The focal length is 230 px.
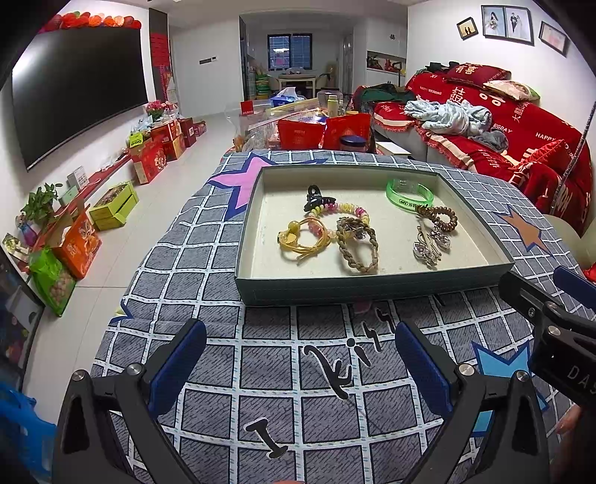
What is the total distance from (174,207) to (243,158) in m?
1.187

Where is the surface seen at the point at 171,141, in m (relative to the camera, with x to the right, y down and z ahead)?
(-1.342, -1.183, 1.903)

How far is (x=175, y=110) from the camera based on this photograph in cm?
195.1

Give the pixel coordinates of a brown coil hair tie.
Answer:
[437,216]

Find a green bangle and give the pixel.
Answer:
[409,194]

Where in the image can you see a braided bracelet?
(358, 248)

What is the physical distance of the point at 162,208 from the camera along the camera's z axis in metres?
1.358

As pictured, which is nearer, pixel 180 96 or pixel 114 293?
pixel 114 293

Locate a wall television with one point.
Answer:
(75, 93)

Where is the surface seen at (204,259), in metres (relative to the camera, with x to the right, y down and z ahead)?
(-0.101, 0.005, 0.229)

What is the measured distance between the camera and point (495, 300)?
0.178m

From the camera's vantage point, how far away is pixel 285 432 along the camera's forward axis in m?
0.117

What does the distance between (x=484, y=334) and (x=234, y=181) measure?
398 mm

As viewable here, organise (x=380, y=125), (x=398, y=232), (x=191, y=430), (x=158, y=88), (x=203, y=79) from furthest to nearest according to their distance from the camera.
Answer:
(x=203, y=79), (x=158, y=88), (x=380, y=125), (x=398, y=232), (x=191, y=430)

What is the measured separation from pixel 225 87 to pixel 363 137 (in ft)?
13.695

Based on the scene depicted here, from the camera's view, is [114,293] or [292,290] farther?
[114,293]

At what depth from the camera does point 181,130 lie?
2.126 metres

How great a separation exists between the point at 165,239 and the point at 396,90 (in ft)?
10.318

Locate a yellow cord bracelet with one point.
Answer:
(303, 238)

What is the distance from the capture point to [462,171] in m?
0.417

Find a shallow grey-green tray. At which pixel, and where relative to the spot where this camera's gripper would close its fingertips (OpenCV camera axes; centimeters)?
[373, 289], offset (5.8, -0.8, 4.6)

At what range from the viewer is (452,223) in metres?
0.246

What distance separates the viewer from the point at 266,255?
0.230 m
